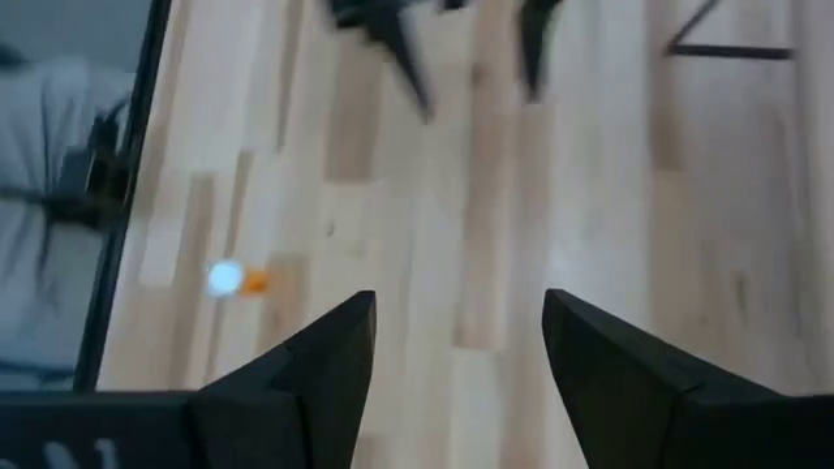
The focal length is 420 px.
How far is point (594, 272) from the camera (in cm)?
38.6
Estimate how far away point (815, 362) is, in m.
0.37
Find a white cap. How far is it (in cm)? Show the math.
Location: (227, 274)
Opposite edges: (226, 259), (226, 295)
Apparent size = 295 - 259 = 36 px
True size ≈ 2.8 cm
Depth = focal length * true size / apparent size = 420 * 2.8 / 36 = 32.7 cm
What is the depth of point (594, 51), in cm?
42.6
